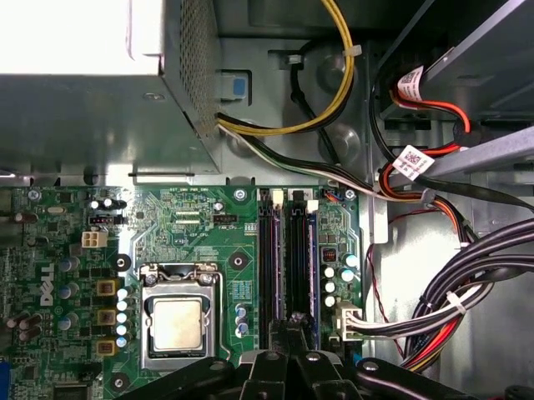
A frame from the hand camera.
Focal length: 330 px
Picture the camera frozen in place: which way must the motherboard at column 136, row 282 move to reach the horizontal centre of the image?
A. right
B. left
A.
Work out the camera-relative left/right, up/down and forward/back move that takes the motherboard at column 136, row 282 to the spot where the square silver chip at column 177, row 329 is.
A. left by 28 millimeters, up by 28 millimeters, back by 6 millimeters
B. right by 28 millimeters, up by 28 millimeters, back by 6 millimeters
C. right by 28 millimeters, down by 28 millimeters, back by 6 millimeters
D. left by 28 millimeters, down by 28 millimeters, back by 6 millimeters
C.
Quick check: is the square silver chip narrow enough for fingers that open to 10 millimeters?
A. Yes
B. No
B.
